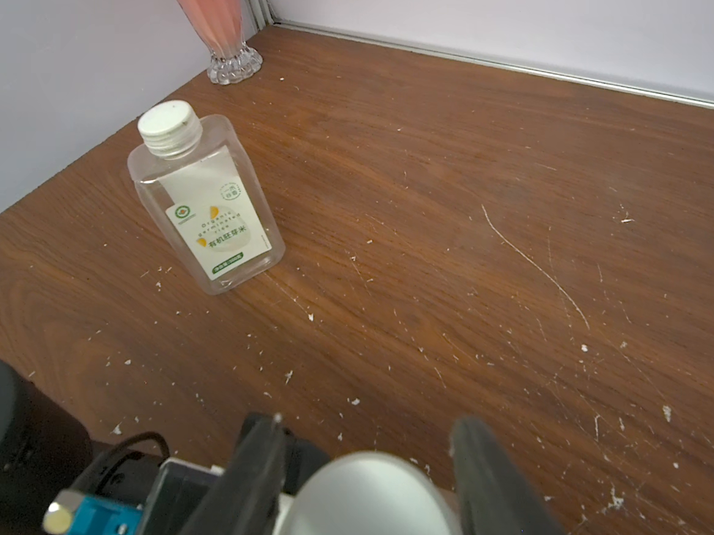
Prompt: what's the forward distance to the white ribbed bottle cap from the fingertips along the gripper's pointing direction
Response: 23 cm

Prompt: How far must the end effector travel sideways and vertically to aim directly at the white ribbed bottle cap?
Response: Left by 13 cm, up by 1 cm

